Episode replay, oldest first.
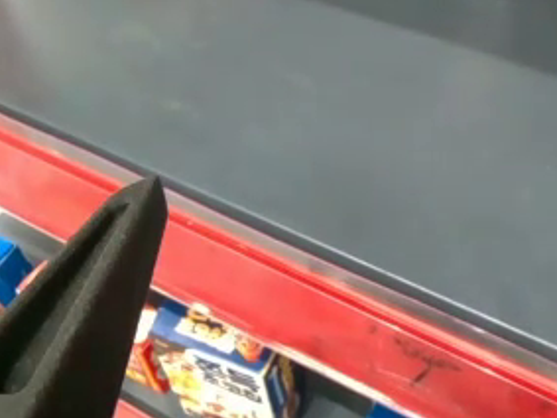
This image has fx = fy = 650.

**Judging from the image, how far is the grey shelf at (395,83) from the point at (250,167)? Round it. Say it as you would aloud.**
nine centimetres

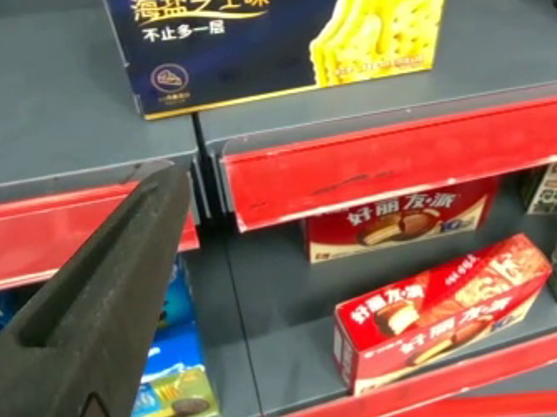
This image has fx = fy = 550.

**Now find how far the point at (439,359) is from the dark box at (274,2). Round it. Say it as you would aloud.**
fifty centimetres

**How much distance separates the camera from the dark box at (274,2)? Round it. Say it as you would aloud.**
twenty-six centimetres

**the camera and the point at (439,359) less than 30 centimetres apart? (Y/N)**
N

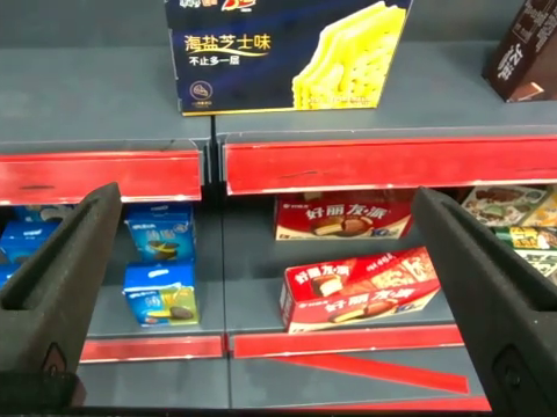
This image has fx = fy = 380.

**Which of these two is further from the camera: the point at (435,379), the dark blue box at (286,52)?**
the point at (435,379)

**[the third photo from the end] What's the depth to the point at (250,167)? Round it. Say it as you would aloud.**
thirty centimetres

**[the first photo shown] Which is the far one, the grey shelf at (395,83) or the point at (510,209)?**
the grey shelf at (395,83)

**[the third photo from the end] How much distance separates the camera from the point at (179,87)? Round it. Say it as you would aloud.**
thirty-four centimetres

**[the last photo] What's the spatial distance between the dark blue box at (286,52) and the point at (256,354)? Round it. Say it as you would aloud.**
fifty-two centimetres

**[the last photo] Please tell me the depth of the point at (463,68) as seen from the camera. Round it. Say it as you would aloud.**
thirty-seven centimetres

